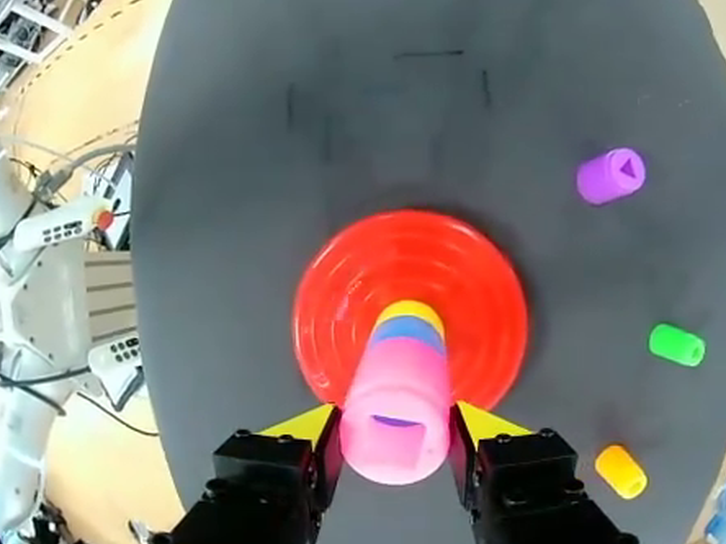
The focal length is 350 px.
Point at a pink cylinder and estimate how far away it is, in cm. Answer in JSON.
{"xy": [399, 399], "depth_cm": 11.4}
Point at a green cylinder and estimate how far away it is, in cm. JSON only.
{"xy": [672, 343], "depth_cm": 22.2}
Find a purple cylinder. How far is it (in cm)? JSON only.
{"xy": [610, 175], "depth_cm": 19.6}
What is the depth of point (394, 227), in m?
0.23
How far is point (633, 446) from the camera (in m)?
0.26
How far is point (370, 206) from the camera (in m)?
0.25
